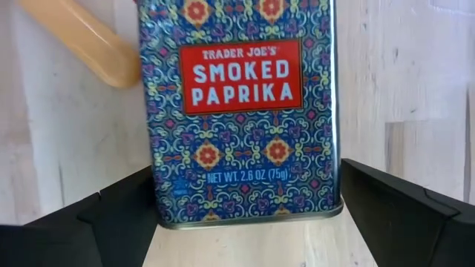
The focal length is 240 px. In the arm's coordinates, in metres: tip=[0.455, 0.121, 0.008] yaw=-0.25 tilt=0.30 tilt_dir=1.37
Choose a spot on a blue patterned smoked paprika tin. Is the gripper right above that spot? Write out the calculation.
Blue patterned smoked paprika tin: pixel (241, 111)
Spot straight below the gripper: (259, 172)
Gap right in the image ≈ -0.009 m
Gap up in the image ≈ 0.027 m
Image right, in the arm's axes = (cos(yaw), sin(yaw)) = (cos(-0.25), sin(-0.25)) = (0.969, -0.247)
Image up, in the arm's axes = (-sin(yaw), cos(yaw)) = (0.247, 0.969)
Move = gap right × image right + gap up × image up = -0.009 × (0.969, -0.247) + 0.027 × (0.247, 0.969) = (-0.002, 0.028) m
Goal = tip + move = (0.455, 0.121) + (-0.002, 0.028) = (0.453, 0.149) m
Distance to move = √((-0.002)² + 0.028²) = 0.028 m
Lined up (within 0.02 m)? 0.028 ≥ 0.02, so no
